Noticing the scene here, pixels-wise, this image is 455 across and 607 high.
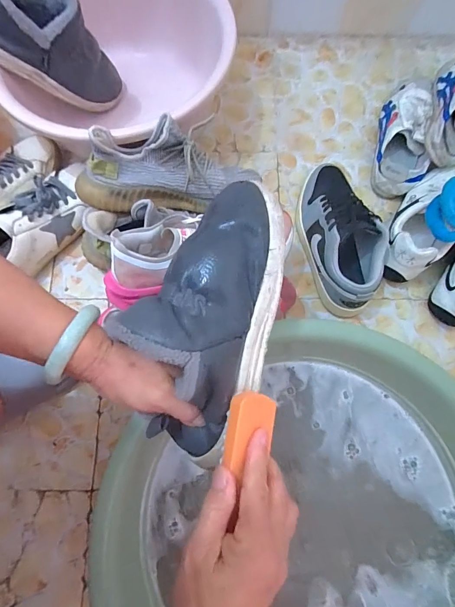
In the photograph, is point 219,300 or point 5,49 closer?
point 219,300

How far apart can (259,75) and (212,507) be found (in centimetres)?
77.0

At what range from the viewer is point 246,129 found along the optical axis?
0.679 metres

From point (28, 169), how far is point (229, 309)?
504 mm

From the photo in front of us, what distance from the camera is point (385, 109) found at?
0.643 m

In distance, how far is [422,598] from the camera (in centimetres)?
39.1

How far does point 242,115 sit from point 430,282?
0.475 m

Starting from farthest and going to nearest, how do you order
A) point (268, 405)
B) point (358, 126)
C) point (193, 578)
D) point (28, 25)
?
point (358, 126), point (28, 25), point (268, 405), point (193, 578)

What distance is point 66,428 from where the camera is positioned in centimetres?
53.0

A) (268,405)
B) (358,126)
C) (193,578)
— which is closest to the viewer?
(193,578)

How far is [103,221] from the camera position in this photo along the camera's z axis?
0.518m

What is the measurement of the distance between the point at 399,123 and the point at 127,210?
488mm

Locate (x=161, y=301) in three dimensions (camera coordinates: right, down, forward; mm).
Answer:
(-56, -2, 292)

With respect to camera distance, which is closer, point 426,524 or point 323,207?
point 426,524

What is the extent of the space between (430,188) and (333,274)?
9.46 inches

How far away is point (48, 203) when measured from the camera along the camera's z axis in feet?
1.810

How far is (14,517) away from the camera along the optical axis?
50.1cm

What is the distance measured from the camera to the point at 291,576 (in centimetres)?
38.4

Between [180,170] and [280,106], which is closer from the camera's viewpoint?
[180,170]

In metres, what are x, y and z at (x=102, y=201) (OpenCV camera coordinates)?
(-0.185, -0.151, 0.505)

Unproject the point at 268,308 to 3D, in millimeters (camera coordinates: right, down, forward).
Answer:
(37, 4, 308)

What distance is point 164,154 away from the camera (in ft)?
1.695

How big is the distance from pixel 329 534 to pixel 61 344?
1.211 ft
